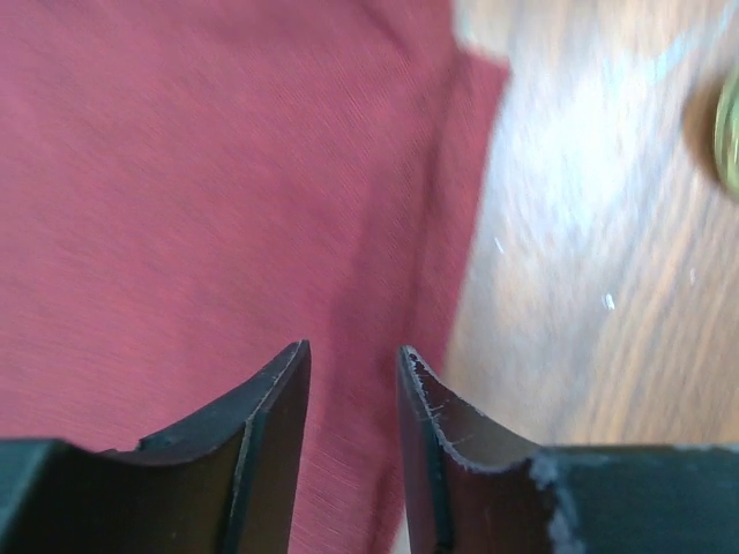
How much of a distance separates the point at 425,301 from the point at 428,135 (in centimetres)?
6.5

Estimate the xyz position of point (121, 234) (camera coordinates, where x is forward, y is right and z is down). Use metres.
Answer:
(0.194, -0.111, -0.020)

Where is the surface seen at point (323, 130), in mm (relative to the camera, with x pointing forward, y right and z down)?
(178, -21, -59)

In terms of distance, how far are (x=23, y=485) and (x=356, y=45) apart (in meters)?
0.178

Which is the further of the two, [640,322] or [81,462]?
[640,322]

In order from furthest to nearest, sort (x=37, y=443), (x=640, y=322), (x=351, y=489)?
(x=351, y=489)
(x=640, y=322)
(x=37, y=443)

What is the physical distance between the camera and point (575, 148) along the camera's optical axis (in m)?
0.169

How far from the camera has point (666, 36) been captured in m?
0.161

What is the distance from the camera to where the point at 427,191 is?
17.6 cm

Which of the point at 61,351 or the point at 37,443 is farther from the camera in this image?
the point at 61,351

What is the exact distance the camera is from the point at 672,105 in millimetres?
163

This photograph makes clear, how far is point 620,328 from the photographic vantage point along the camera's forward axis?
0.173 meters

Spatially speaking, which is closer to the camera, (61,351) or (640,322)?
(640,322)

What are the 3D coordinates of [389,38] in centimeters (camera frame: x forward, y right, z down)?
(17.1, 0.5, -9.3)

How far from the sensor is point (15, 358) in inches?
8.23

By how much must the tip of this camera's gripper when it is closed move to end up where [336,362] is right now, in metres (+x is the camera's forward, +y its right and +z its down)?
(0.038, -0.009, 0.010)

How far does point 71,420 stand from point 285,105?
0.573 ft

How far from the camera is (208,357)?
193mm

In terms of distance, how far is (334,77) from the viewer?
0.576 ft

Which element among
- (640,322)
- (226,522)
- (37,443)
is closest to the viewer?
(37,443)

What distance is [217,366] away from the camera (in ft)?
0.633

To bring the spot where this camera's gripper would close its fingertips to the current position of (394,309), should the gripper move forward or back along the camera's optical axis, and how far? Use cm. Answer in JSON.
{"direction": "forward", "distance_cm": 3.3}

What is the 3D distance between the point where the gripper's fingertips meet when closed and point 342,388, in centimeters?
4.4

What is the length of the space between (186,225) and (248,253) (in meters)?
0.030

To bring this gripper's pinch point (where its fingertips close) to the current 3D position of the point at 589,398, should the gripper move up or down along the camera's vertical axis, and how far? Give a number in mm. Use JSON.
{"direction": "down", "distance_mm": 22}

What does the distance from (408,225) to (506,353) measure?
6.4cm

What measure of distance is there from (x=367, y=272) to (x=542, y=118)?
89 mm
